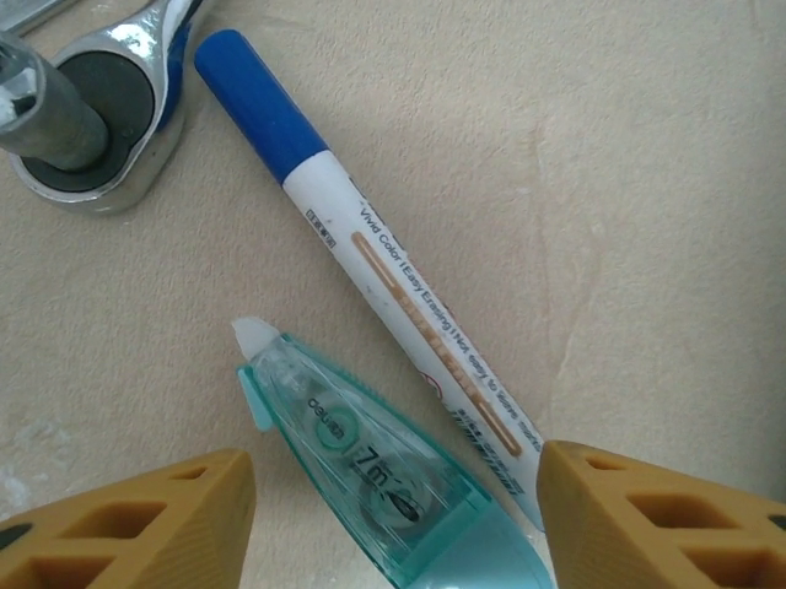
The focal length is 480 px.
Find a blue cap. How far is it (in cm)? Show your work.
Location: (260, 103)
Edges: (207, 37), (301, 163)
Apparent size = sqrt((301 - 207)^2 + (163 - 37)^2) = 157 px
Physical size: about 3.5 cm
Depth = focal length * physical size / apparent size = 480 * 3.5 / 157 = 10.7 cm
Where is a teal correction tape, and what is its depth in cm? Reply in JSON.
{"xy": [380, 473], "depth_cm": 9.7}
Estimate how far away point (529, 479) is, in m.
0.103
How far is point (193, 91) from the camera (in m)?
0.113
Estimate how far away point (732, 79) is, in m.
0.128
